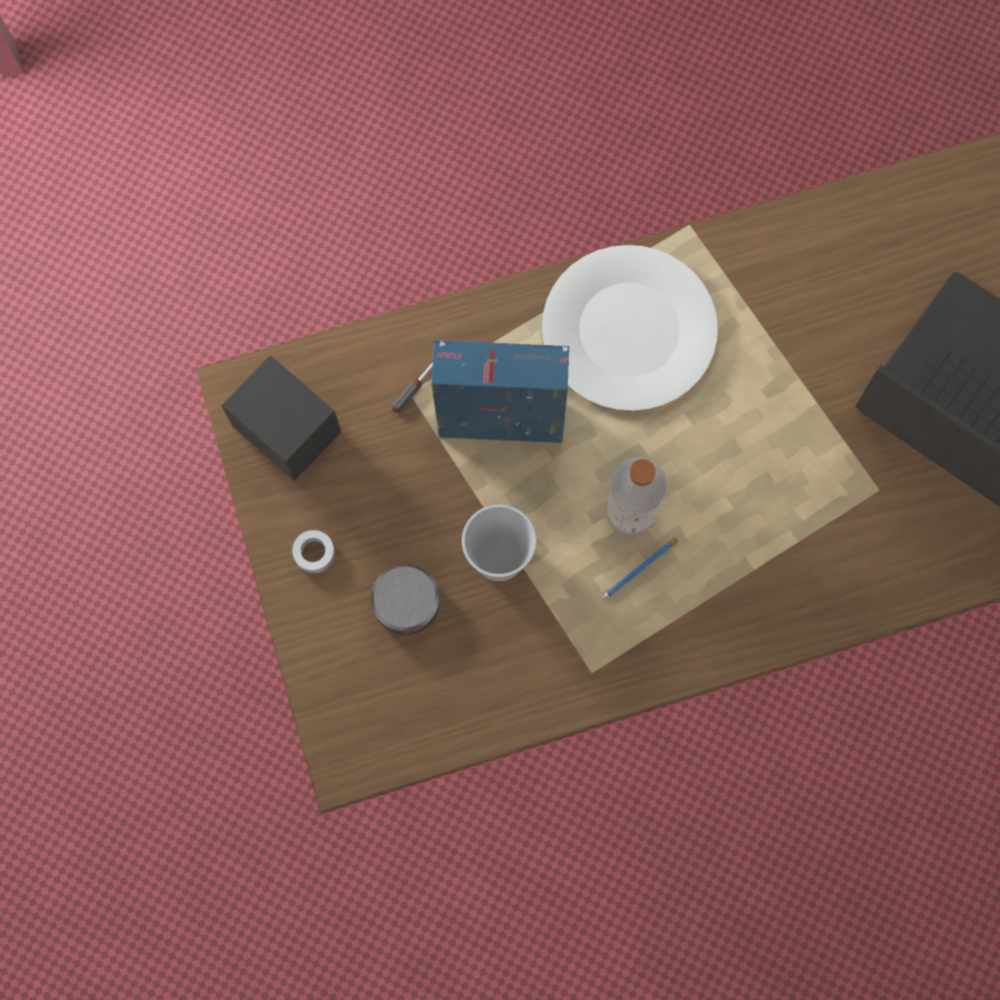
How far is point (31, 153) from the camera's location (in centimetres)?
304.6

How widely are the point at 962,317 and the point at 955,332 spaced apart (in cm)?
2.3

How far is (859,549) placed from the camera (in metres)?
2.156

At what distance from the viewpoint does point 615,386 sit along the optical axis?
7.225ft

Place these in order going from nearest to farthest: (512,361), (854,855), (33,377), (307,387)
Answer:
1. (512,361)
2. (307,387)
3. (854,855)
4. (33,377)

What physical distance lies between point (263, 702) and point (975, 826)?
1171 mm

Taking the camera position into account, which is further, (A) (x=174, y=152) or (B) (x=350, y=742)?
(A) (x=174, y=152)

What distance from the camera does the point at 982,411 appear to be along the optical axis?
2.189 m

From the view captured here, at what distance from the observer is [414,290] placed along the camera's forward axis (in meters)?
2.975

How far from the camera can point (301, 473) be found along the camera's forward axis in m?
2.184

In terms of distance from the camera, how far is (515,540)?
7.073 feet

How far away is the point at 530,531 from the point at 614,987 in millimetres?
951

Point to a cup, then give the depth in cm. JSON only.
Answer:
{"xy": [498, 541], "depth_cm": 215.7}

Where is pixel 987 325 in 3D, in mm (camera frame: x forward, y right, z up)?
(2219, 637, 228)

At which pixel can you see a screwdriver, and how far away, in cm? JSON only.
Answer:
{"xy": [409, 392], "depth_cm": 219.8}

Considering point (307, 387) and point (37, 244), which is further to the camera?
point (37, 244)

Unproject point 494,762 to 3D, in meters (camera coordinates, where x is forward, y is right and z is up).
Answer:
(2.765, -0.009, -0.427)

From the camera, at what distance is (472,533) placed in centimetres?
210.4

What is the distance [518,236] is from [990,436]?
1.084 m
